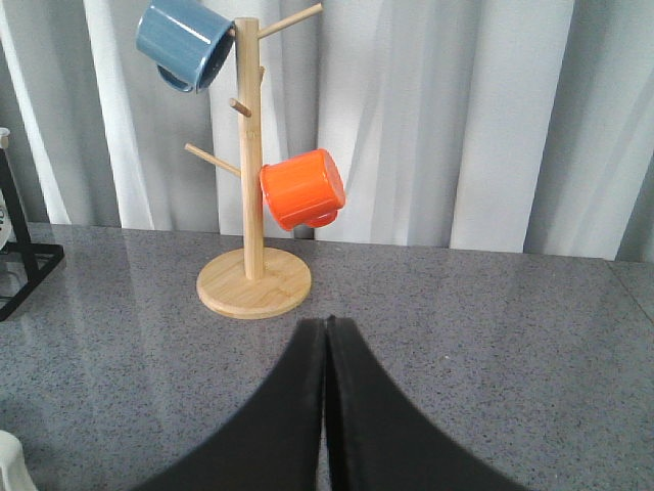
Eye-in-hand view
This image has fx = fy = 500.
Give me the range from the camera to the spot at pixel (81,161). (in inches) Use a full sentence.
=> The camera sees the spot at pixel (81,161) at a depth of 27.0 inches.
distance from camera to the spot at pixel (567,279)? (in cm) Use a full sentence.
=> Along the camera's viewing axis, the spot at pixel (567,279) is 62.4 centimetres out.
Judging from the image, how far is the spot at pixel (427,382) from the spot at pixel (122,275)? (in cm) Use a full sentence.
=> distance from the spot at pixel (427,382) to the spot at pixel (122,275) is roughly 37.0 centimetres
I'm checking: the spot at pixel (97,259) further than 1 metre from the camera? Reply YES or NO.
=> NO.
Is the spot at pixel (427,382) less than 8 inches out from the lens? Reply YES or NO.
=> NO.
